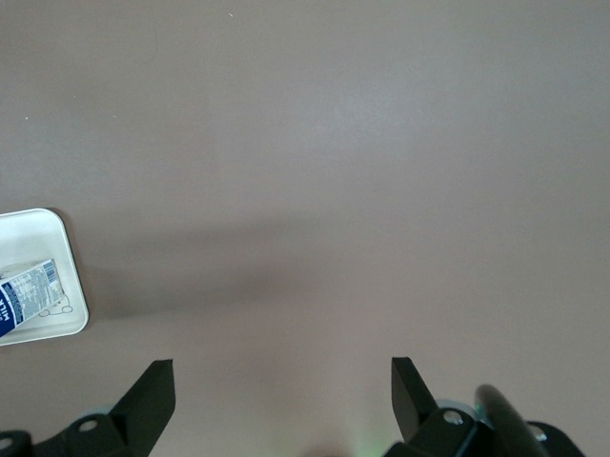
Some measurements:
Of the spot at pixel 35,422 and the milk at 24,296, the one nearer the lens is the milk at 24,296.
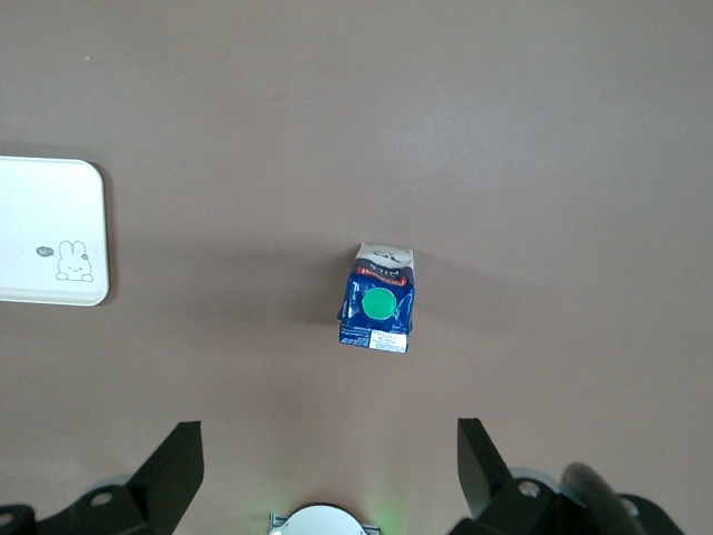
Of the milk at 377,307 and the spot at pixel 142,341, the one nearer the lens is the milk at 377,307.
